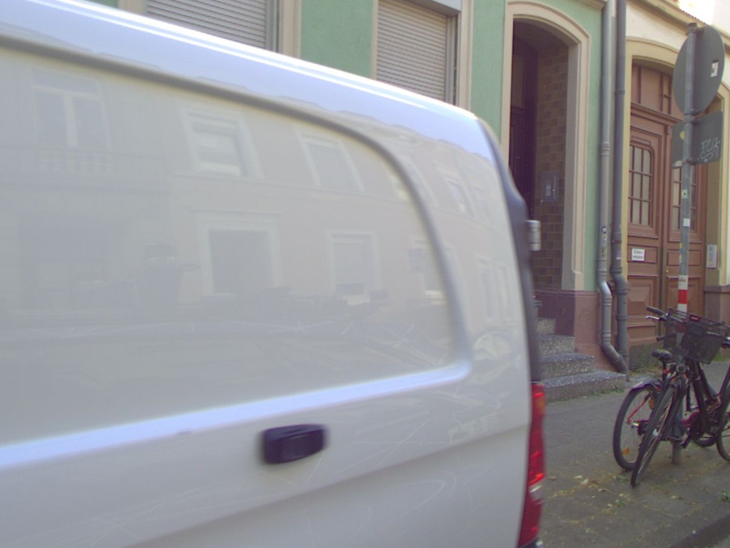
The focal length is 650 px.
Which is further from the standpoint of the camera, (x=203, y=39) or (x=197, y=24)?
(x=203, y=39)

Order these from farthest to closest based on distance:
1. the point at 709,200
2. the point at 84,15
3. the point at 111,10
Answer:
the point at 709,200 > the point at 84,15 > the point at 111,10

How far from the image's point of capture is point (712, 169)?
31.9ft

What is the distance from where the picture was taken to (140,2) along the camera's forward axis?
3.38 ft

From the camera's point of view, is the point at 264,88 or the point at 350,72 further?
the point at 350,72

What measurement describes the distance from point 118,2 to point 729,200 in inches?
430

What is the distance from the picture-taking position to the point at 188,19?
3.61ft

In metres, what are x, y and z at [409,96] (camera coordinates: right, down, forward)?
(0.11, -0.43, 1.62)

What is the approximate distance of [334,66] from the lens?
4.30 feet

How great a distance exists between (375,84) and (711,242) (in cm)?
981

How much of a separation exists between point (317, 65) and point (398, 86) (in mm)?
273

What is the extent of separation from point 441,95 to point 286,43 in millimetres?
422

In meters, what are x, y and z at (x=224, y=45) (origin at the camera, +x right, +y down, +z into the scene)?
(-0.27, -0.43, 1.29)

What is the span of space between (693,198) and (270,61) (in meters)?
10.2

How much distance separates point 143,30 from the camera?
42.8 inches

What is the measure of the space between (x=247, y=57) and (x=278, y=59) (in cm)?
23

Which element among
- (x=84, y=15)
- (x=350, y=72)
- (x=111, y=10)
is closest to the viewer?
(x=111, y=10)

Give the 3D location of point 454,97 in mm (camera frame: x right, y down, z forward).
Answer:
(216, -409, 1569)

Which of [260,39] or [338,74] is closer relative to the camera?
[260,39]

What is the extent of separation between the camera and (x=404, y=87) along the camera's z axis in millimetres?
1417

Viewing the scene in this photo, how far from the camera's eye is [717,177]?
9699 millimetres

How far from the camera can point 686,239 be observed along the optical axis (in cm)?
935

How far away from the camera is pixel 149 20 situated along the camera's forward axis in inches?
42.3
